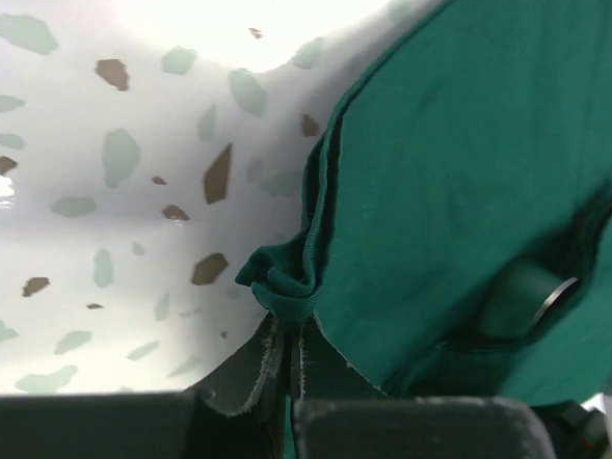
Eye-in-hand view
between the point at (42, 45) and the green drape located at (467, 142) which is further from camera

the green drape located at (467, 142)

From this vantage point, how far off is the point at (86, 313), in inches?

It's 6.6 inches away.

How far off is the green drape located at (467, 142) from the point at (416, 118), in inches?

They're about 1.7 inches apart.

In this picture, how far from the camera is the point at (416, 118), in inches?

It's 8.2 inches away.

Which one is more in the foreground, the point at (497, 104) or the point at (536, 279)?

The point at (497, 104), it seems.

